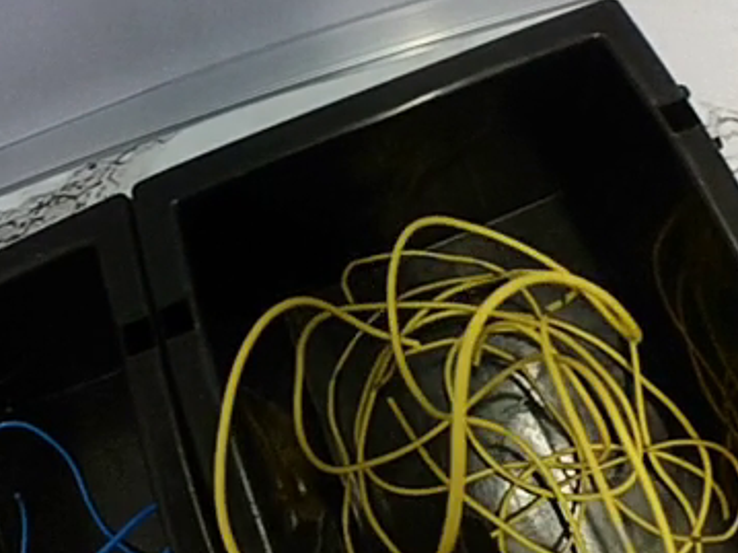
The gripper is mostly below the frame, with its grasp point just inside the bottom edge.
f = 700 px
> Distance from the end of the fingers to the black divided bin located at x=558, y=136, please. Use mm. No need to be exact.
~116 millimetres
